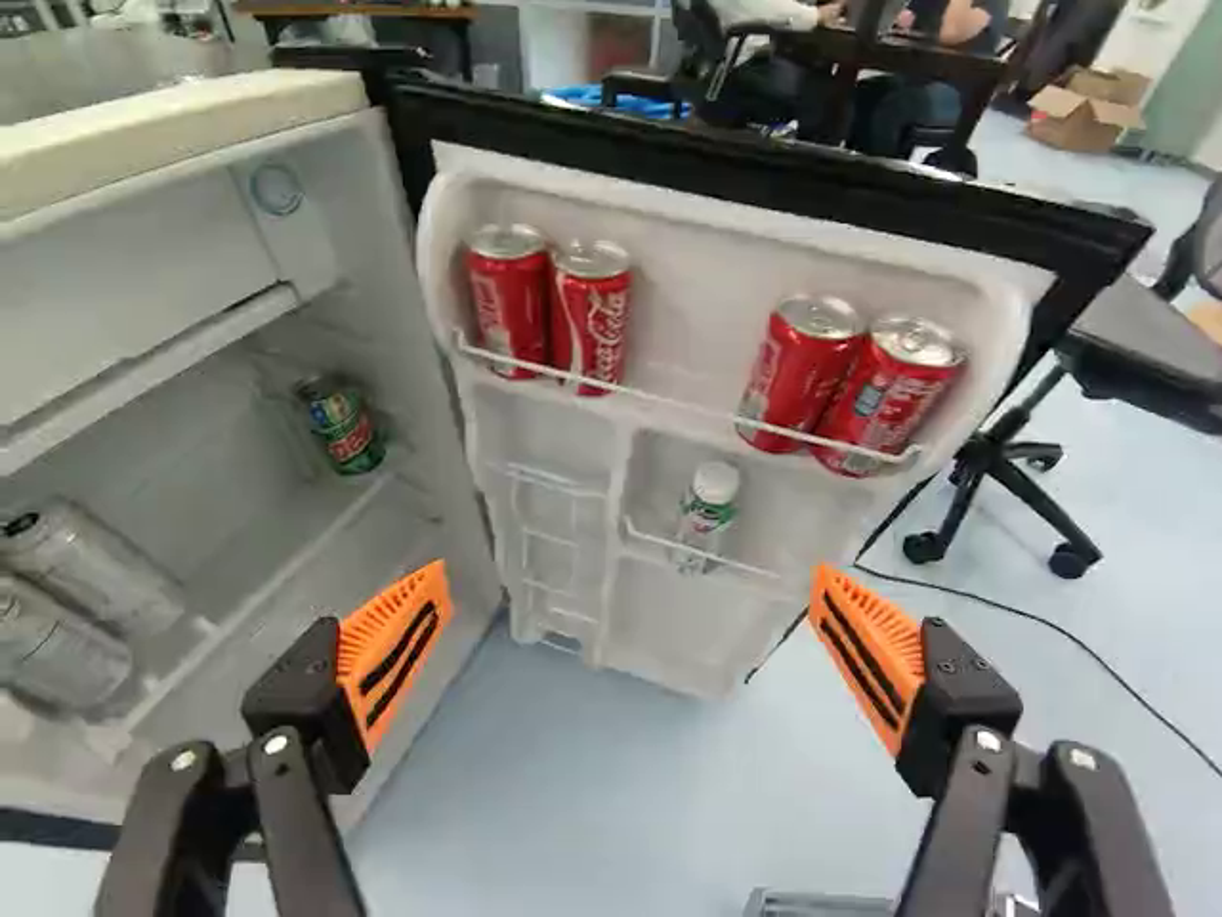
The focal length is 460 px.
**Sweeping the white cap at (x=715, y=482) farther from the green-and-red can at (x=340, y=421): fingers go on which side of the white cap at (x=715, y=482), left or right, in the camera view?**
left

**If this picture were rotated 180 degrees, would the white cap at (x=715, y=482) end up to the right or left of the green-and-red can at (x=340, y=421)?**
left

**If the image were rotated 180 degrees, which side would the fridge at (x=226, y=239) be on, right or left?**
right

